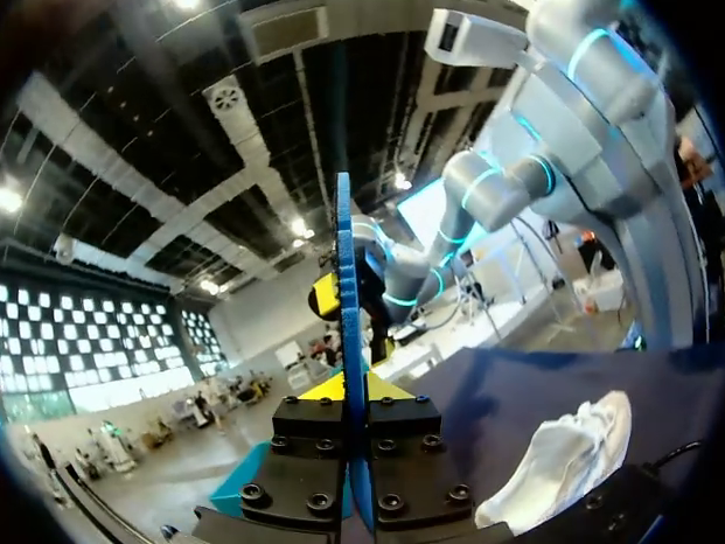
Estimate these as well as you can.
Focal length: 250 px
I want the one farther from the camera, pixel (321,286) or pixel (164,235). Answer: pixel (164,235)
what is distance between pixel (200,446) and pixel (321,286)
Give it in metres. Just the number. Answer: 6.24
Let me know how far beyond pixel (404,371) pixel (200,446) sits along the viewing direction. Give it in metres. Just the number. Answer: 2.06
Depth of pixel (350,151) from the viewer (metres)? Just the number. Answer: 6.02
